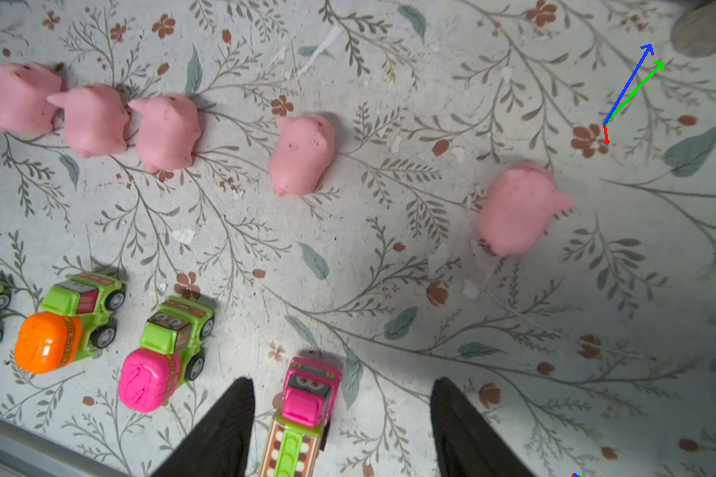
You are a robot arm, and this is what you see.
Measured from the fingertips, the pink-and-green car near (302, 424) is 6 cm away.
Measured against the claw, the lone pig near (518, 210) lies right.
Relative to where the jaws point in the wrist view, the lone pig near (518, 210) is 3 cm up.
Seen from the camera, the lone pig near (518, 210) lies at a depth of 14 cm.
